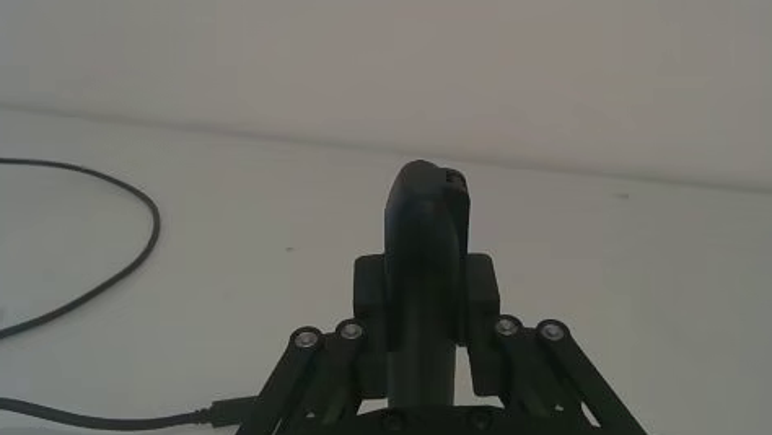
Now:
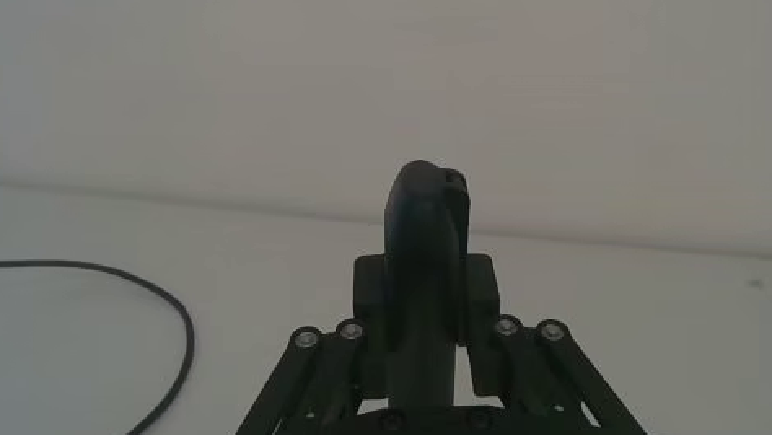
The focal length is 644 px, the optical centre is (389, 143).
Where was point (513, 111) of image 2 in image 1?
[438, 57]
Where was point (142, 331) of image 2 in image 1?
[113, 217]
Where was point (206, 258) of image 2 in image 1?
[169, 166]
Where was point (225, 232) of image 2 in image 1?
[187, 148]
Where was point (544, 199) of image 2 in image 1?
[461, 135]
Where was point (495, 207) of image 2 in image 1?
[421, 140]
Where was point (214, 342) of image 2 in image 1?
[174, 228]
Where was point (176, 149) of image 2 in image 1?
[147, 75]
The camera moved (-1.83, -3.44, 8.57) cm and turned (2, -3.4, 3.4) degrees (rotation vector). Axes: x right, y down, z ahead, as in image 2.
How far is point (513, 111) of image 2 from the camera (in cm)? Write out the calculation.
In image 1: (438, 57)
Lens distortion: small
Without the rotation = (438, 57) rotated by (-2, 3.4, -3.4) degrees = (472, 75)
Parallax in x = 472 - 513 = -41 px
Pixels from centre = 472 - 389 = 83 px
Depth = (focal length * move right - pixels from centre * move ahead) / parallax = (644 * (-1.83) - 83 * 8.57) / (-41) = (-1178.52 - 711.31) / (-41) = -1889.83 / (-41) = 46.1 cm
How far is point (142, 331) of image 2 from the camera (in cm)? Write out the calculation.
In image 1: (113, 217)
Lens distortion: small
Without the rotation = (113, 217) rotated by (-2, 3.4, -3.4) degrees = (161, 253)
Parallax in y = 253 - 331 = -78 px
Pixels from centre = 253 - 143 = 110 px
Depth = (focal length * move down - pixels from centre * move ahead) / parallax = (644 * (-3.44) - 110 * 8.57) / (-78) = (-2215.36 - 942.7) / (-78) = -3158.06 / (-78) = 40.5 cm
